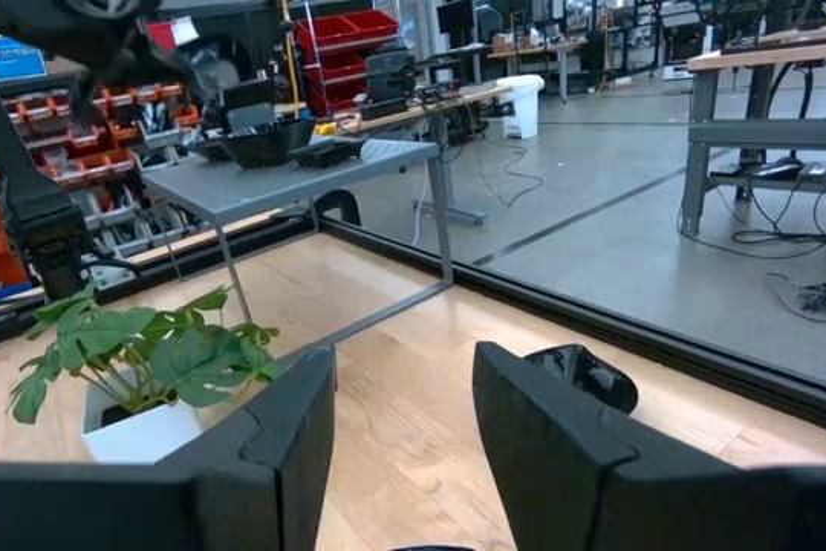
Seen from the camera, would moving leftward make the gripper's sideways miss of the green plant @ (191, 358) worse?
Answer:
no
The white pot @ (141, 438) never gets reached by a sideways scan starting at the image centre if the scan goes which way, left or right?
Answer:
right
